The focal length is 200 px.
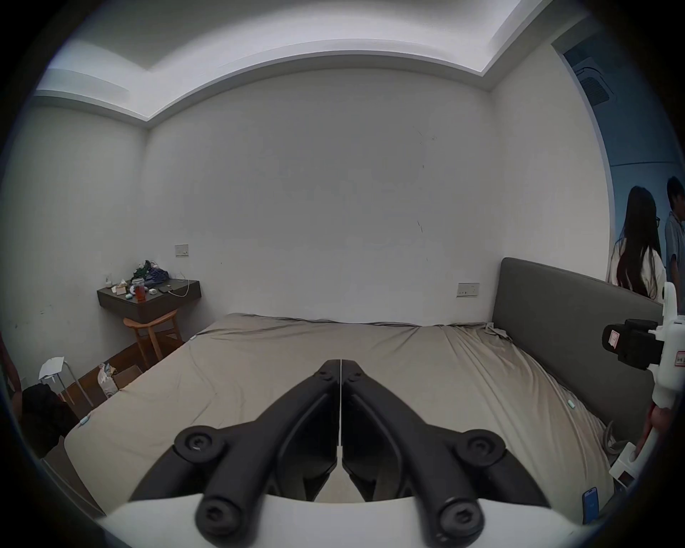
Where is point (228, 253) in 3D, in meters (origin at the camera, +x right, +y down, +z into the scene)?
(-0.804, -0.151, 1.287)

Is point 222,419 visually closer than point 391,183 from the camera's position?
Yes

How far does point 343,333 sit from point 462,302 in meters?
0.841

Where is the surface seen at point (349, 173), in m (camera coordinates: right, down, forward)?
(0.038, -0.612, 1.134)

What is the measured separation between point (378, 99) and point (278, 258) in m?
1.276

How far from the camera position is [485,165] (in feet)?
3.405

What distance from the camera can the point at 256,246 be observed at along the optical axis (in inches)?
49.69

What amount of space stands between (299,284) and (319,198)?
1.826 ft

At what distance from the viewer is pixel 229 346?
93.7cm

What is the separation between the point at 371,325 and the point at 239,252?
1.024 meters

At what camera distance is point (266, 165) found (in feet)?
3.767

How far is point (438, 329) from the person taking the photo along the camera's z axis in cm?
122.0

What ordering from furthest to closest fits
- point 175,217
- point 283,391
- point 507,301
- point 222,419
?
point 175,217
point 507,301
point 283,391
point 222,419

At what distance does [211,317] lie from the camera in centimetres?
141.3

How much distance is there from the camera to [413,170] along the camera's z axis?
110.0cm

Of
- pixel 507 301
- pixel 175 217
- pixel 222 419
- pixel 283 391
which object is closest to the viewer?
pixel 222 419

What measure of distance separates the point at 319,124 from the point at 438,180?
84.1 centimetres

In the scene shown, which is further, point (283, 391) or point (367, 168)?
point (367, 168)

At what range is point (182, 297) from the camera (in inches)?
44.90

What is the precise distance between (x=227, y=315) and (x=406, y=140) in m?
1.712

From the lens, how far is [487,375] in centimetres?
70.1

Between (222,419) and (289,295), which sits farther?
(289,295)

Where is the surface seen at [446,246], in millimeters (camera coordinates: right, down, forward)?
(663, -182, 1178)
